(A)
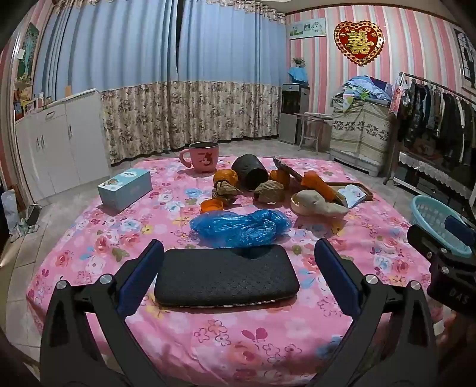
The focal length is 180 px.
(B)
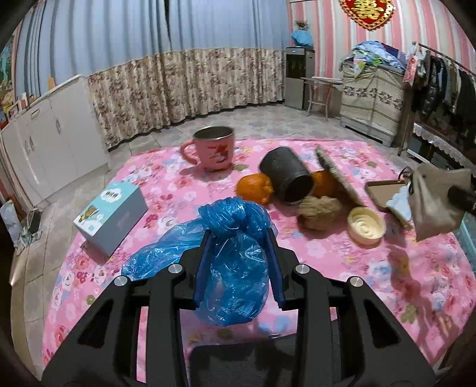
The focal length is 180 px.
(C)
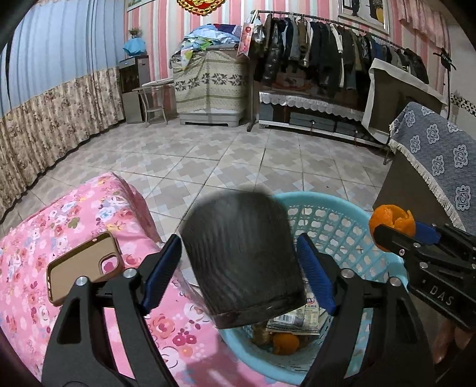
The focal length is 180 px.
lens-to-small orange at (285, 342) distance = 8.4 in.
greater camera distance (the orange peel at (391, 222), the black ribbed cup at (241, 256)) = The orange peel.
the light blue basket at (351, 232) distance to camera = 9.5 in.
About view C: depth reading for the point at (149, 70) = 79.8 in.
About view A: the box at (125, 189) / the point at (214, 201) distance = 6.9 in.
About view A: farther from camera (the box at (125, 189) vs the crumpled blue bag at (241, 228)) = The box.
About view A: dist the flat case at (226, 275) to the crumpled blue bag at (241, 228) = 2.7 in.
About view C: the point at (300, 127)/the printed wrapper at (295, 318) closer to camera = The printed wrapper at (295, 318).
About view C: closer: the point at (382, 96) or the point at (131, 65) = The point at (382, 96).
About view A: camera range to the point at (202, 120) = 94.2 in.
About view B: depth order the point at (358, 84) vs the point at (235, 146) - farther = The point at (358, 84).
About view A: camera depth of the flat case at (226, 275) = 7.0 in.
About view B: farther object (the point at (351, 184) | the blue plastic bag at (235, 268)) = The point at (351, 184).
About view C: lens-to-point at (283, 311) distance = 2.7 in.
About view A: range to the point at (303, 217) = 11.7 in.
